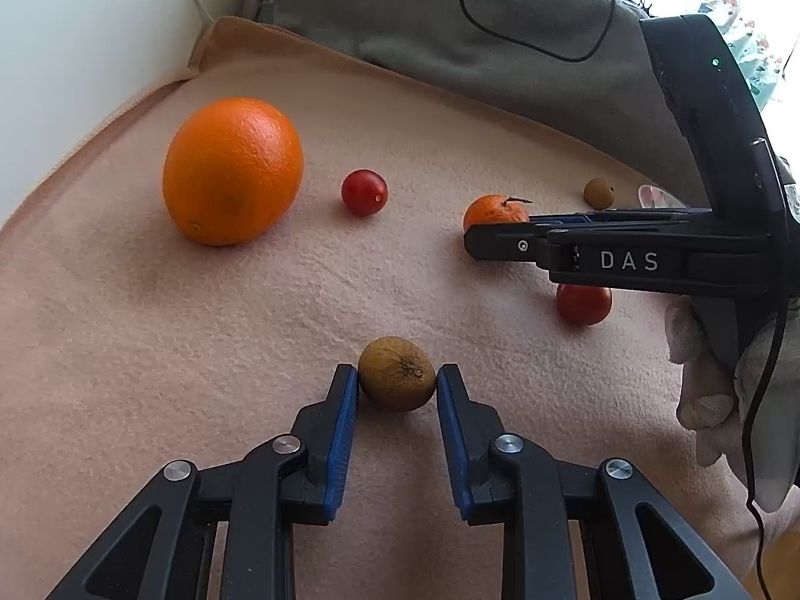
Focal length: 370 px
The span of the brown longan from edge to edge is 1.0 inches.
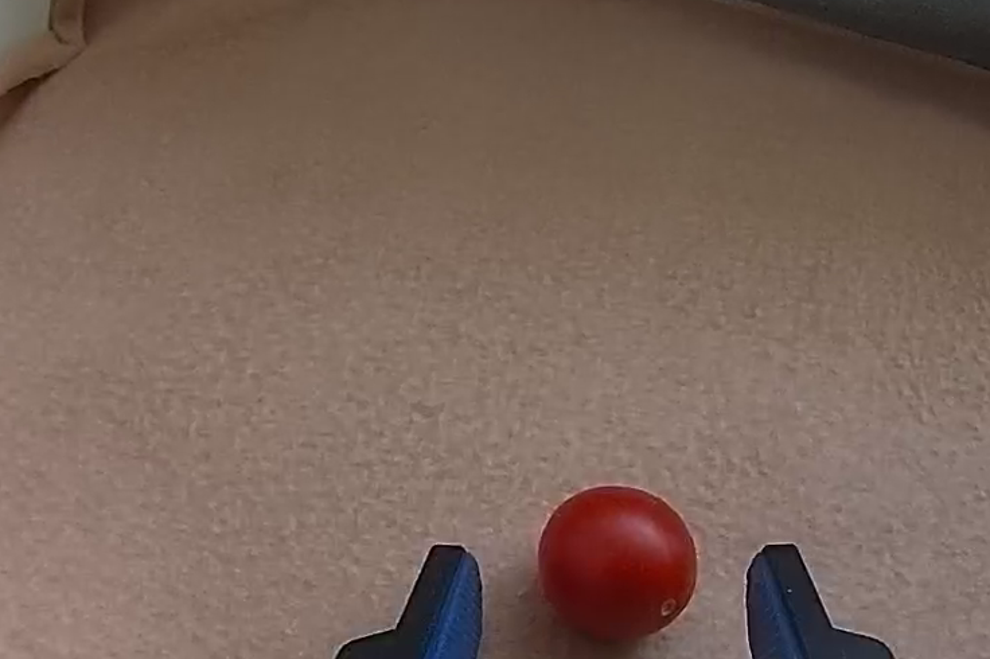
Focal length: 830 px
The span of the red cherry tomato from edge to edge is 0.9 inches.
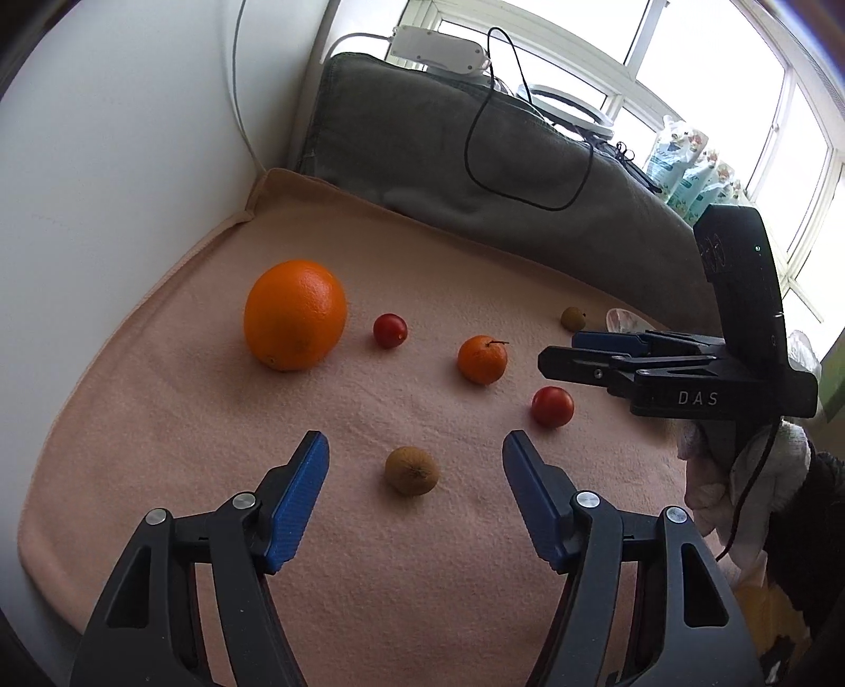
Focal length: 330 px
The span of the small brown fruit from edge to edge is 1.1 inches.
